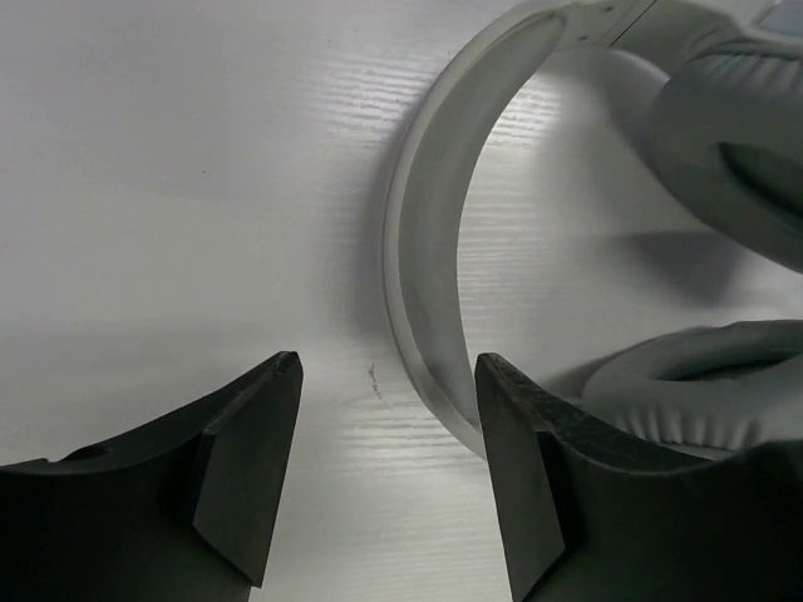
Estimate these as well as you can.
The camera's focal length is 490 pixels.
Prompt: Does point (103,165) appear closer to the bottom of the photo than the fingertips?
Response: no

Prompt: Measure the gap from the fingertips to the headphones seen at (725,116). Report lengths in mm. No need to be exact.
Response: 135 millimetres

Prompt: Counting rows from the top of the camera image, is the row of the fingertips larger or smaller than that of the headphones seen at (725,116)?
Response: larger

